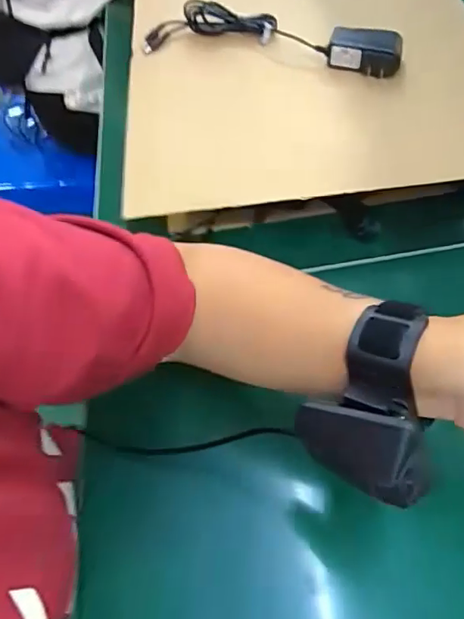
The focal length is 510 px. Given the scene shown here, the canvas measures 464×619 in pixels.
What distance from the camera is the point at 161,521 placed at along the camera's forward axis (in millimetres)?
371

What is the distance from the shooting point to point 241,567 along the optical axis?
14.18 inches

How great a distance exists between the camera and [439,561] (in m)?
0.34

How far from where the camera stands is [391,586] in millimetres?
342

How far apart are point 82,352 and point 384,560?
0.773 feet

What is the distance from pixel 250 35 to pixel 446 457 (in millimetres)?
445

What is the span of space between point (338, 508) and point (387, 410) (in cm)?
14.8

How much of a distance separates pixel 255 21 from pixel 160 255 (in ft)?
1.11

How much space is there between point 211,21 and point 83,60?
37.0 cm

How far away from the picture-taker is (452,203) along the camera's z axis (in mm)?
467

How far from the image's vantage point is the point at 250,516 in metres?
0.37

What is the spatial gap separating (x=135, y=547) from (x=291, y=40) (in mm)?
458

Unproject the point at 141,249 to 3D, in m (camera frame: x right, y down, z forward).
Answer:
(-0.050, -0.041, 0.306)

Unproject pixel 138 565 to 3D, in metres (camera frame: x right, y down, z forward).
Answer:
(-0.053, 0.154, 0.363)

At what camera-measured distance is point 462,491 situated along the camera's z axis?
0.35m

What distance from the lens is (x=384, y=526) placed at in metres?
0.35

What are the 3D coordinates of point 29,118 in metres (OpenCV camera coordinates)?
(-0.370, -0.378, 0.969)

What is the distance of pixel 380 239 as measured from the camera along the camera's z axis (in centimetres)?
44.7
